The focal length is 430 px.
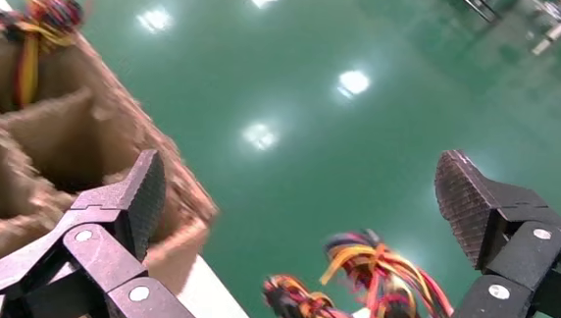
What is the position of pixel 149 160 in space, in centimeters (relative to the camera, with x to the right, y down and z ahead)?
(-4.2, 0.0, 13.6)

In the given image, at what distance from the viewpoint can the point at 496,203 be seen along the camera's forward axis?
0.114 m

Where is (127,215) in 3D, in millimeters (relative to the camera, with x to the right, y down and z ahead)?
(-40, 15, 112)

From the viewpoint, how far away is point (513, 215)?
0.361 ft

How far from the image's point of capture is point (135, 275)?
87mm

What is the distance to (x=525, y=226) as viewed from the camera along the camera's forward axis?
10.2 cm

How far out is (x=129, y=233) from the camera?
4.46 inches

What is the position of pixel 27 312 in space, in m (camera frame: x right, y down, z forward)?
(-0.053, 0.032, 0.089)

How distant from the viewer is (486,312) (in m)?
0.077

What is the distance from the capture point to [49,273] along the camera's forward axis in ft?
0.305

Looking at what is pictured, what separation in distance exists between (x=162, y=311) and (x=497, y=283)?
63mm

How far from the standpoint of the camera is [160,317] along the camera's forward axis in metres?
0.077

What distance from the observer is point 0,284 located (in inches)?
3.30
